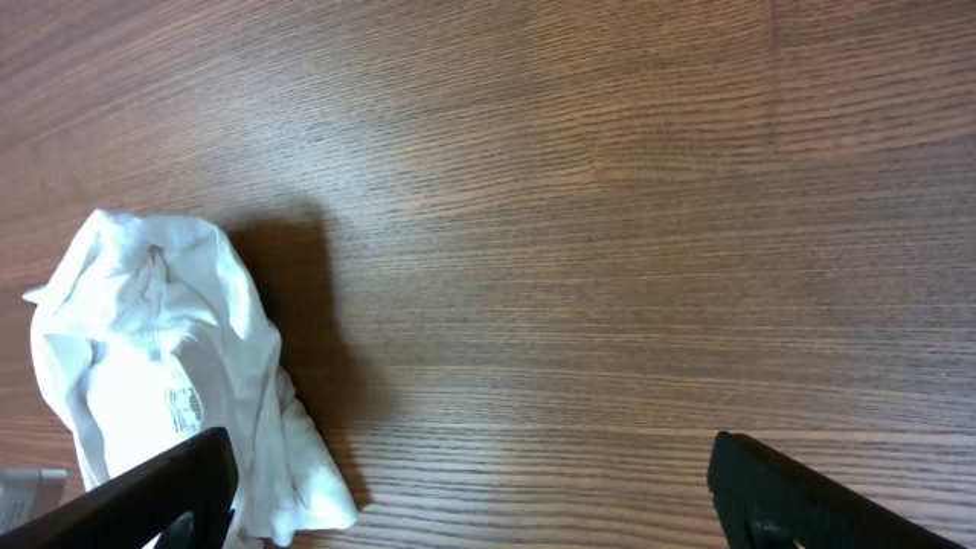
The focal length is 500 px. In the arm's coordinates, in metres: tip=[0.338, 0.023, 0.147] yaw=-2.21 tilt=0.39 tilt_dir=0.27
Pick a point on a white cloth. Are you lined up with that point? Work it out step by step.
White cloth: pixel (157, 340)
Where the gripper would land: (585, 287)
Gap right in the image ≈ -0.208 m
Gap up in the image ≈ -0.031 m
Image right, in the arm's axes = (cos(yaw), sin(yaw)) = (cos(-2.21), sin(-2.21)) = (-0.597, -0.803)
Image up, in the arm's axes = (-sin(yaw), cos(yaw)) = (0.803, -0.597)
Move = gap right × image right + gap up × image up = -0.208 × (-0.597, -0.803) + (-0.031) × (0.803, -0.597) = (0.099, 0.186) m
New position = tip + move = (0.338, 0.023) + (0.099, 0.186) = (0.437, 0.209) m
Distance to move = √(0.099² + 0.186²) = 0.211 m
Lined up (within 0.02 m)? 0.211 ≥ 0.02, so no
